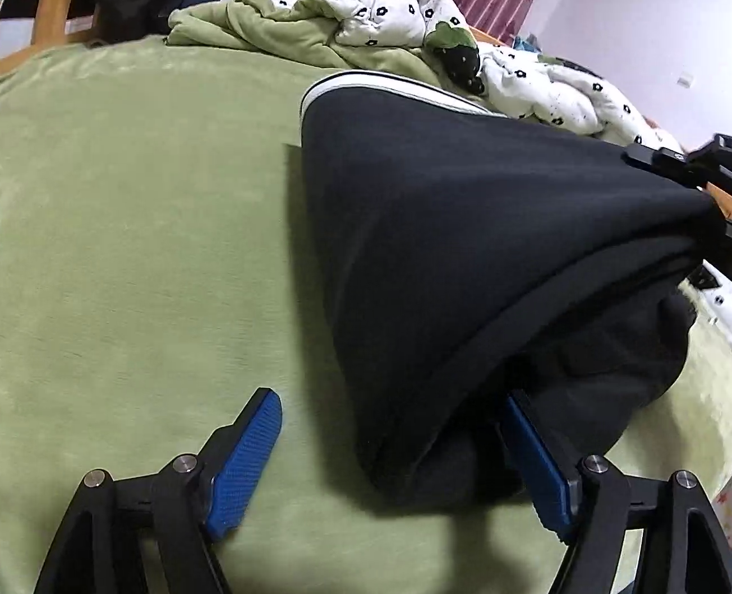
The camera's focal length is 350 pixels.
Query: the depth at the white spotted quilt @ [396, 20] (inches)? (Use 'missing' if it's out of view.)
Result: 22.6 in
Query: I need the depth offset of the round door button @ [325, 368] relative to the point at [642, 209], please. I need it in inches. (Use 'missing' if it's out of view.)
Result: missing
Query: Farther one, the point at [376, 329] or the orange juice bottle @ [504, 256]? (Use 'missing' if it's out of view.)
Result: missing
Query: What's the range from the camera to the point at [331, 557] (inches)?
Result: 3.4 in
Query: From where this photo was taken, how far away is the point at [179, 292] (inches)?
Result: 5.3 in
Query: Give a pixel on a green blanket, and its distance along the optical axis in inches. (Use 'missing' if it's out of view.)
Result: [115, 250], 5.3 in
